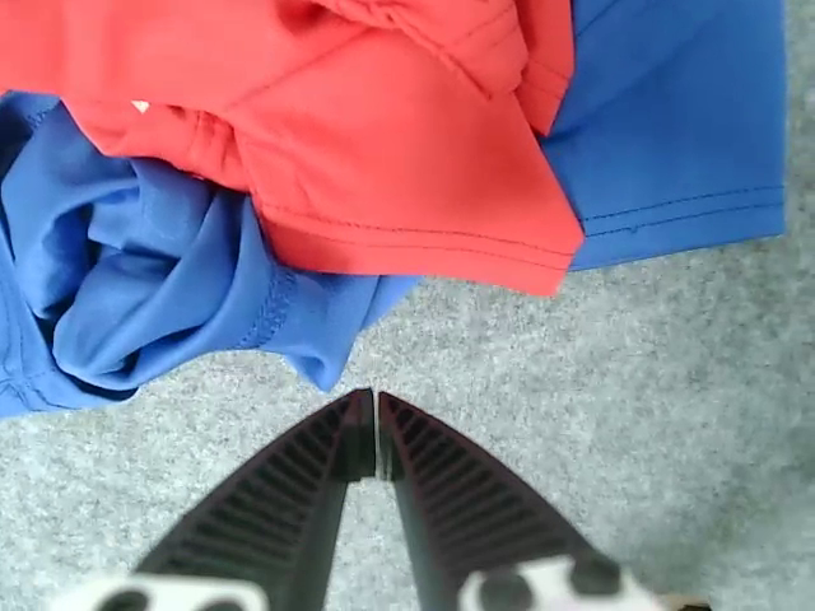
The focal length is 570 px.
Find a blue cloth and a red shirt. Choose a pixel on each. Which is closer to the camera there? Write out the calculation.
Blue cloth: pixel (664, 149), depth ≈ 19.0 cm
Red shirt: pixel (372, 120), depth ≈ 15.2 cm
Compare the depths: 15.2 < 19.0
Closer to the camera: red shirt
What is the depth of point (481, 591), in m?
0.07
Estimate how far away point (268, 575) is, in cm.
7.6
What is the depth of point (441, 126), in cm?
15.6
